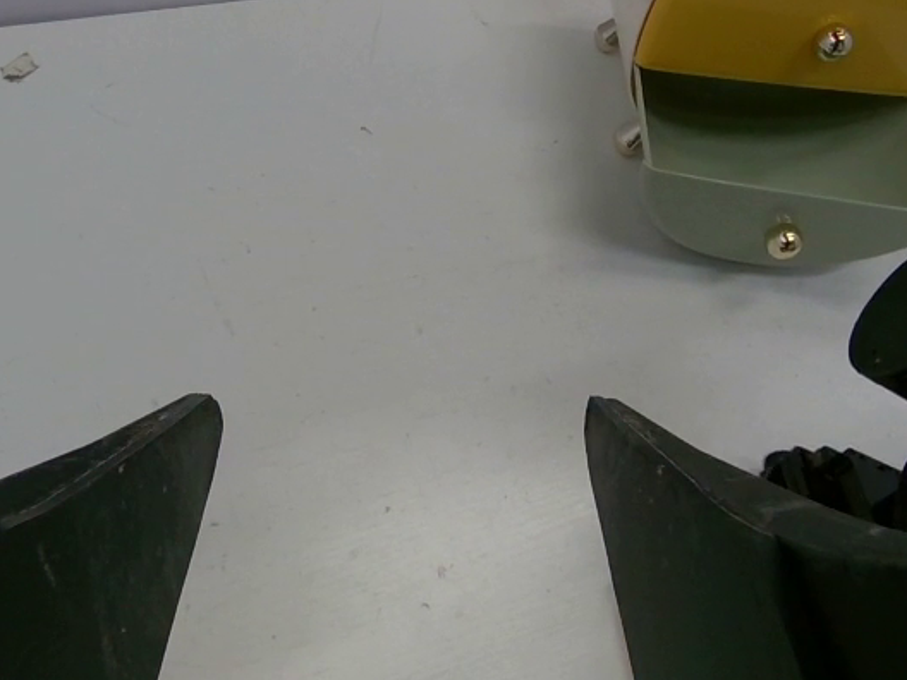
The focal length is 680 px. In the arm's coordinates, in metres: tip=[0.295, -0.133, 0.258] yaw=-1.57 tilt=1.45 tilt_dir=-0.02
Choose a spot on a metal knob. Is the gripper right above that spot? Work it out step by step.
Metal knob: pixel (835, 42)
Where the gripper would land: (352, 610)
Offset right in the image ≈ 0.278 m
Offset up in the image ≈ 0.319 m
Image right, in the arm's axes = (cos(yaw), sin(yaw)) = (cos(-1.57), sin(-1.57)) = (0.001, -1.000)
Image up, in the arm's axes = (-sin(yaw), cos(yaw)) = (1.000, 0.001)
Move = offset right × image right + offset up × image up = 0.278 × (0.001, -1.000) + 0.319 × (1.000, 0.001) = (0.319, -0.278) m
Target = tip + move = (0.295, -0.133) + (0.319, -0.278) = (0.614, -0.411) m
Length of the move = √(0.319² + (-0.278)²) = 0.423 m
Lined up (within 0.02 m)? 0.423 ≥ 0.02, so no
